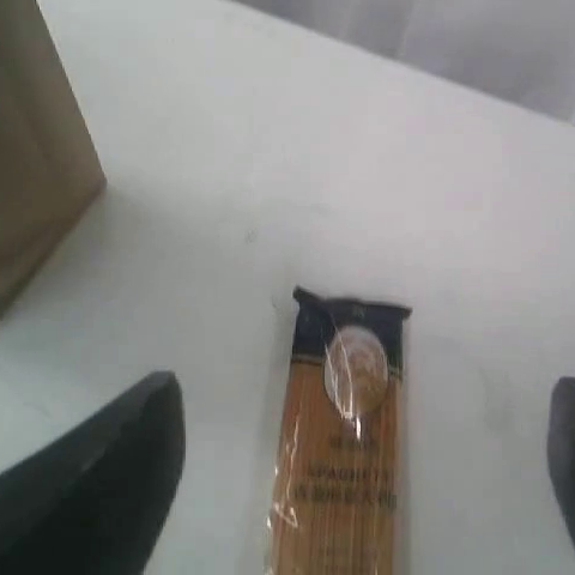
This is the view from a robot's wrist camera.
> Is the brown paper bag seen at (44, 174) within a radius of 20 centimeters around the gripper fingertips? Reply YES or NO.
NO
